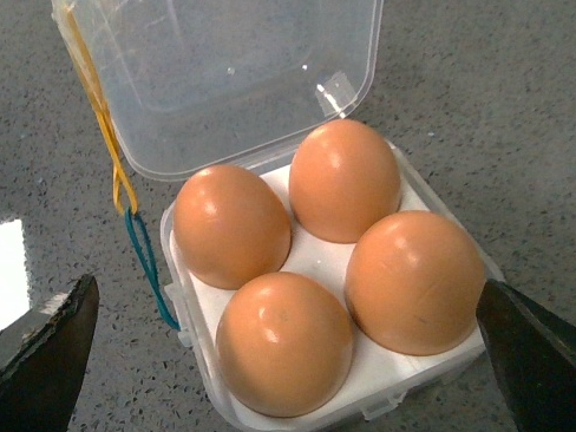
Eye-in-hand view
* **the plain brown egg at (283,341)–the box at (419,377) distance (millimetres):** 46
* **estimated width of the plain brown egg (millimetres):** 41
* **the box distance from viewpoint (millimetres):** 141
